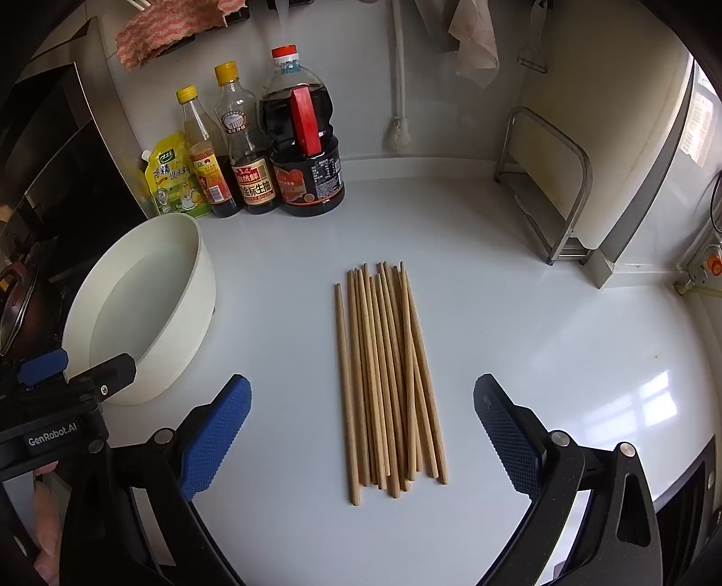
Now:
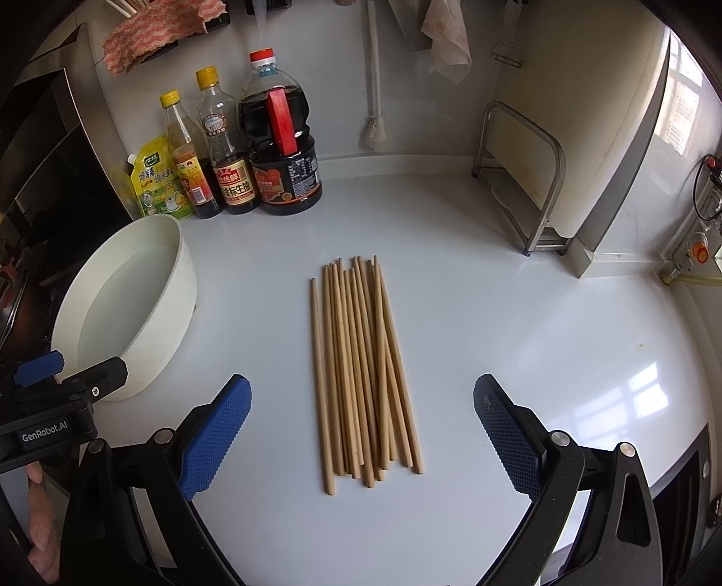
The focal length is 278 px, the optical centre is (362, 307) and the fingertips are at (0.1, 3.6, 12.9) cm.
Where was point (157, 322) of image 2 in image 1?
[176, 326]
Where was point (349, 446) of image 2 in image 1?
[376, 456]
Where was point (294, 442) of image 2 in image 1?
[319, 452]
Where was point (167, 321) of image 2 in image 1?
[184, 322]
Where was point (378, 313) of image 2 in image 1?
[405, 321]
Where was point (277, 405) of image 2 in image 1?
[300, 412]
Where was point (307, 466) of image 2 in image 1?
[333, 476]
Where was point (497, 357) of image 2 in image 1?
[515, 364]
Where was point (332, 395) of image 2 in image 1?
[359, 404]
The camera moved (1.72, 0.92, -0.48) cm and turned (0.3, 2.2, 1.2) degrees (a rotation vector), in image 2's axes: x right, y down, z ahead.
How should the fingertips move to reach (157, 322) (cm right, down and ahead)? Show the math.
Same point in image 1: (176, 326)
Lens distortion: too large to triangulate
Depth by eye: about 22.5 cm
Right of the camera: about -20.8 cm
Down from the camera: about 1.6 cm
Offset = (right, down, depth) - fingertips = (-20.8, 1.6, 22.5) - (0.1, 3.6, 12.9) = (-20.9, -2.0, 9.6) cm
Between the fingers? no
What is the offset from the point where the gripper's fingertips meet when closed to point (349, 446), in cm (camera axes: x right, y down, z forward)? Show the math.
Same point in image 1: (376, 456)
Lens distortion: too large to triangulate
Depth by eye: about 21.6 cm
Right of the camera: about -1.1 cm
Down from the camera: about 11.8 cm
Offset = (right, down, depth) - fingertips = (-1.1, 11.8, 21.6) - (0.1, 3.6, 12.9) = (-1.2, 8.2, 8.7) cm
Between the fingers? no
